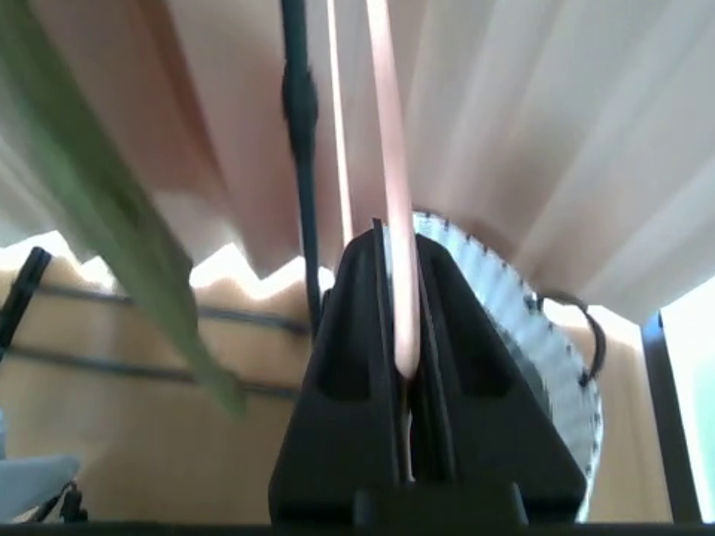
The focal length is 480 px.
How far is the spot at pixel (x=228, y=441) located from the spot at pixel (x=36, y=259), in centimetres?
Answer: Around 62.7 cm, point to point.
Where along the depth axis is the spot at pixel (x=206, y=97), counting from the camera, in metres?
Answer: 0.666 m or so.
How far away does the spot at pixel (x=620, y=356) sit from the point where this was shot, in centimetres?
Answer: Estimated at 112.0 cm.
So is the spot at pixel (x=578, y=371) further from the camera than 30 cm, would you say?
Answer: yes
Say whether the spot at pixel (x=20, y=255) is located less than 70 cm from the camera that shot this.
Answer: no
